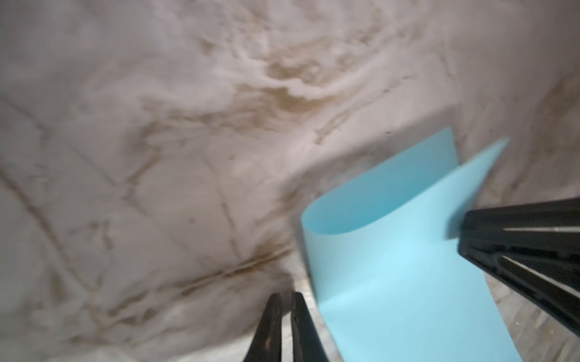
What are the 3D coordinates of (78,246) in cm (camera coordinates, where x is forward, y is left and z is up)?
(7.6, 7.7, -1.9)

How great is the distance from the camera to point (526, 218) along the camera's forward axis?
0.092 m

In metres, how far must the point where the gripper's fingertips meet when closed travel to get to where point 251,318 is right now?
0.016

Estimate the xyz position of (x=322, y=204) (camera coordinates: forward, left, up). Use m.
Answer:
(0.095, -0.017, -0.006)

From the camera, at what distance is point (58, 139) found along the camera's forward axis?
2.77 inches

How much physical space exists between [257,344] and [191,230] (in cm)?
4.7

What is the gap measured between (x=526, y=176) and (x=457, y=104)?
67 millimetres

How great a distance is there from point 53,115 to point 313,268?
0.372ft

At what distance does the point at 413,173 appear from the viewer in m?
0.103

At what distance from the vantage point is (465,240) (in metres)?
0.102

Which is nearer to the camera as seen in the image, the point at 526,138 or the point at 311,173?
the point at 311,173

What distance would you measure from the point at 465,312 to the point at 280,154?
146 millimetres

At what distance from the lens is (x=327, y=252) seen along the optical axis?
98 mm

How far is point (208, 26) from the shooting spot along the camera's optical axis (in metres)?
0.076

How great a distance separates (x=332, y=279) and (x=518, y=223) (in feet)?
0.292

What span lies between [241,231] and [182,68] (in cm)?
6.3

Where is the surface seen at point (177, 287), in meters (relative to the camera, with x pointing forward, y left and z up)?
(0.086, 0.045, -0.038)

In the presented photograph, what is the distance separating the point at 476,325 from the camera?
0.423ft

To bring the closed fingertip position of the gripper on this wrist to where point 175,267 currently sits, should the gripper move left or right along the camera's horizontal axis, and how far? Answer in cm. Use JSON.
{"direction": "left", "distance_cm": 4.5}

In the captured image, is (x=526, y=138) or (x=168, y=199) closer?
(x=168, y=199)

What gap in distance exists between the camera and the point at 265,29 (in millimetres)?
80

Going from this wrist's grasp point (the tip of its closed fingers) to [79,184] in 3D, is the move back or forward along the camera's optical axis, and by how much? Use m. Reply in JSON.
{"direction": "back", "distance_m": 0.020}

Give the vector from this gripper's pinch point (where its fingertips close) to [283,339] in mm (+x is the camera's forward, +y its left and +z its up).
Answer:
(5, 0, -17)

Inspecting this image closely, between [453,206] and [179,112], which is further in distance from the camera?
[453,206]

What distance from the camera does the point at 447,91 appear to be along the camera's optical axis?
102mm
